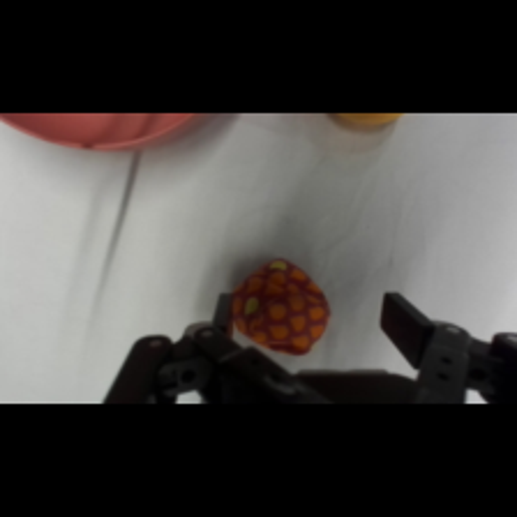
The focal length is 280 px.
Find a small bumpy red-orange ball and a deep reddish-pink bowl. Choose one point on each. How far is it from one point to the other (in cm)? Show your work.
Small bumpy red-orange ball: at (282, 305), depth ≈ 17.1 cm
Deep reddish-pink bowl: at (98, 128), depth ≈ 19.2 cm
Offset in the image plane ≈ 17.3 cm
Depth offset = 19.2 − 17.1 = 2.1 cm
Straight-line distance = √(offset in the image plane² + depth offset²) = √(17.3² + 2.1²) = 17.4 cm
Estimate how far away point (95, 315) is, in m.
0.219
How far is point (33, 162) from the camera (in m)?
0.203
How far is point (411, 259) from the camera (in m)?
0.229
